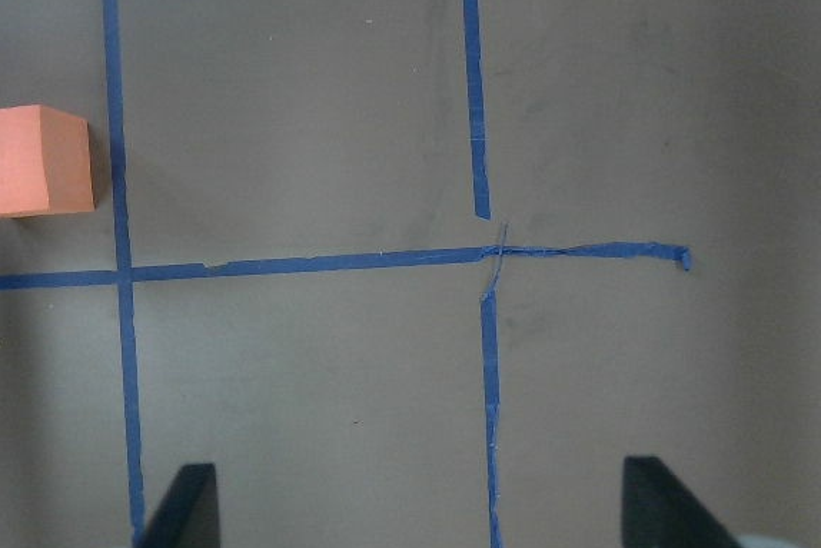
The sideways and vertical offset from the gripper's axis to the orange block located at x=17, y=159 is 22 cm left and 8 cm up.
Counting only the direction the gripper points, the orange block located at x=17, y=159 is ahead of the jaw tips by 24 cm.
